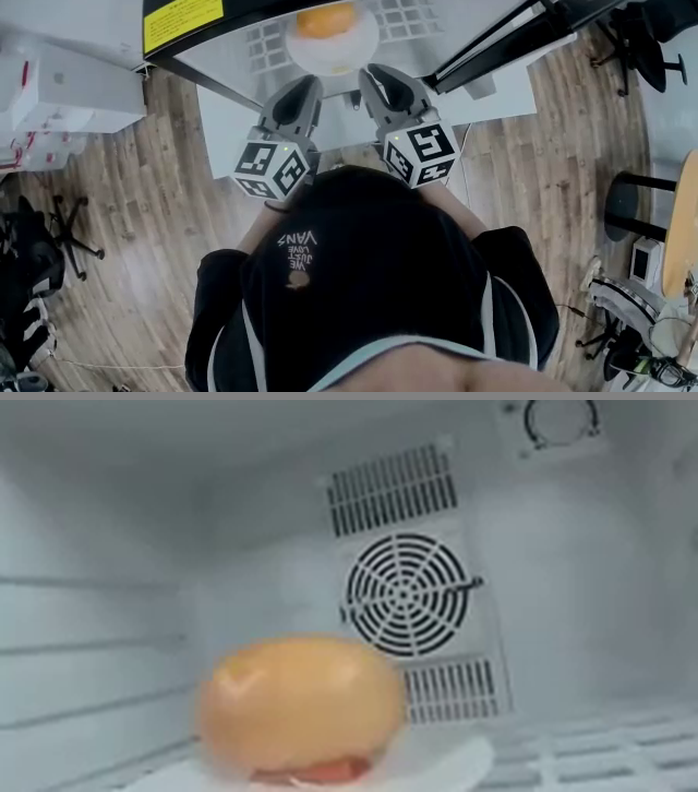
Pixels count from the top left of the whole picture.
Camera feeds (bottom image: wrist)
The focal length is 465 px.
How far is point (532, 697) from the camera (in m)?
0.273
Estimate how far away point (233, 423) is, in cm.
31.2
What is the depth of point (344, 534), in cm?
33.1
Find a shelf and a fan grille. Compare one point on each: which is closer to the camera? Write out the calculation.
Shelf: at (653, 768), depth ≈ 13.7 cm
Fan grille: at (406, 592), depth ≈ 30.9 cm
Comparison: 13.7 < 30.9
Answer: shelf
